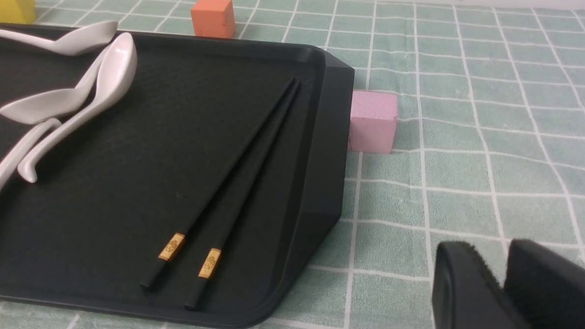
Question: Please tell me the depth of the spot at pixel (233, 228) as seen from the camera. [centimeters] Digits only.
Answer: 29.9

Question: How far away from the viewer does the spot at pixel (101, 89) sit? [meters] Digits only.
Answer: 0.406

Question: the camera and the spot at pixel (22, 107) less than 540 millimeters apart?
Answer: Yes.

